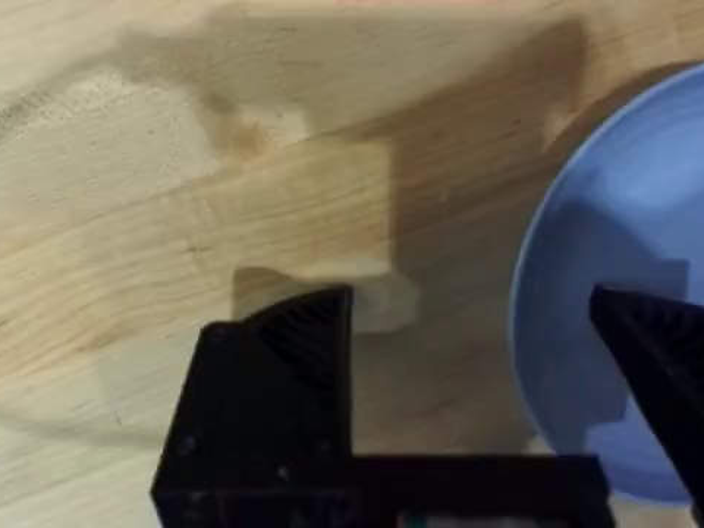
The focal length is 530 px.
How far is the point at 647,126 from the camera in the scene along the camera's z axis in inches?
7.68

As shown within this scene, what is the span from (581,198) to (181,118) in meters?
0.150

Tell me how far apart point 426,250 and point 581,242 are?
6.2 centimetres

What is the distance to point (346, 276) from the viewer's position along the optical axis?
0.674 feet

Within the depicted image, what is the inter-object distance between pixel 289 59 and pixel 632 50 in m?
0.128

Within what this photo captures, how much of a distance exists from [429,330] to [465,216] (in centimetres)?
4.8

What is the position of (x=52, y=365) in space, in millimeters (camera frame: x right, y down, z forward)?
(-112, 38, 199)

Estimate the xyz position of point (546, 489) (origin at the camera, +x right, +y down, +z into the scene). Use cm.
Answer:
(3.5, 4.0, 9.5)

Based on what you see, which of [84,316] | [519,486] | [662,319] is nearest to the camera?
[519,486]

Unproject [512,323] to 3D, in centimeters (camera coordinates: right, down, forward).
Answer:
(5.7, 2.1, 18.9)

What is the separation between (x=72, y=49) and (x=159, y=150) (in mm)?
42

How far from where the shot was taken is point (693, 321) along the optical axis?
0.170 metres

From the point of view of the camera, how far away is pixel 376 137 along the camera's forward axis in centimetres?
19.6

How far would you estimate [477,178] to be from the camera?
20.4cm

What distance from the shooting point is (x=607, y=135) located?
18.8cm

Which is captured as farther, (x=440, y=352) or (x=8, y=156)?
(x=440, y=352)

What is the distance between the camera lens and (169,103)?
18.6 cm

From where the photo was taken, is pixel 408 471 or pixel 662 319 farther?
pixel 662 319

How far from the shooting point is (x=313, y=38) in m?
0.187

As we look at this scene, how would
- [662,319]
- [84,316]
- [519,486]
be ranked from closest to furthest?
[519,486] → [662,319] → [84,316]

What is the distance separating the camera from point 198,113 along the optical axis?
18.8cm

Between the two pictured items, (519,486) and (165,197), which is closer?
(519,486)

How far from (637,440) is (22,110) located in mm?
269
